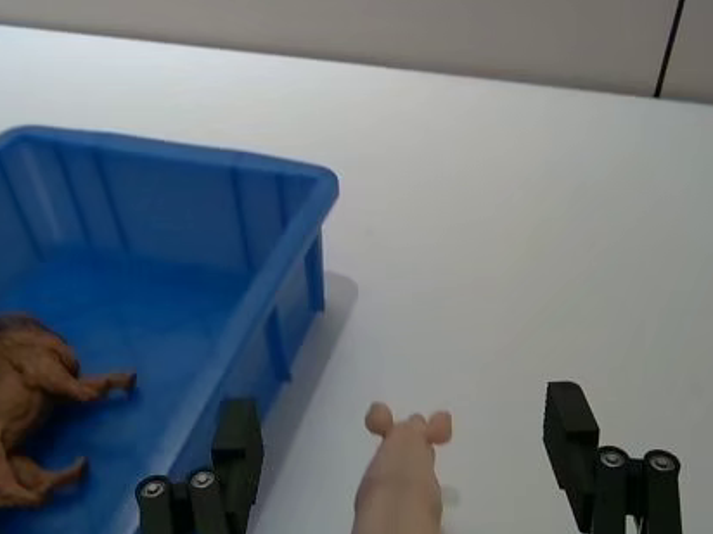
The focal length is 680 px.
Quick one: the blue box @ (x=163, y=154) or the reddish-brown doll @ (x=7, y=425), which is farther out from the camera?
the blue box

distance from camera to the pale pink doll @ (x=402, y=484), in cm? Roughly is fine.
22 centimeters

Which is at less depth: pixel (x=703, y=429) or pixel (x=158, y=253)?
pixel (x=703, y=429)

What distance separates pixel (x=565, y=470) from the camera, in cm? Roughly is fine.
16 centimeters

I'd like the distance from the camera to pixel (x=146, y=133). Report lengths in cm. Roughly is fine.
48 centimeters

